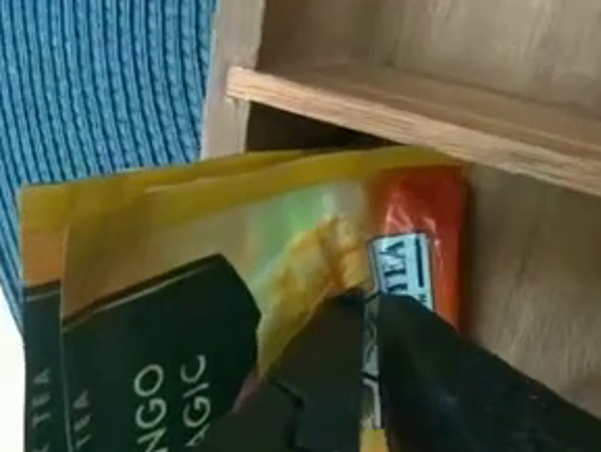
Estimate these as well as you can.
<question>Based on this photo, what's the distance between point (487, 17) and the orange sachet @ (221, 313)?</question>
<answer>Approx. 6.8 centimeters</answer>
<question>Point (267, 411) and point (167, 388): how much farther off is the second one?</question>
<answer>Approx. 2.3 centimeters</answer>
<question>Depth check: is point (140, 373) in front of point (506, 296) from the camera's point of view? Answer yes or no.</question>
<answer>Yes</answer>
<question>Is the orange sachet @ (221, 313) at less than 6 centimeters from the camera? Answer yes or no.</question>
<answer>No</answer>
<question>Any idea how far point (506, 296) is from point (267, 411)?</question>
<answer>Approx. 7.0 centimeters</answer>
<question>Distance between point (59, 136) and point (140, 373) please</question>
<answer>Approx. 11.2 centimeters</answer>
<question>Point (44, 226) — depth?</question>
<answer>Approx. 7.7 centimeters</answer>
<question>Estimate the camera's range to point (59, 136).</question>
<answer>Approx. 18.1 centimeters</answer>
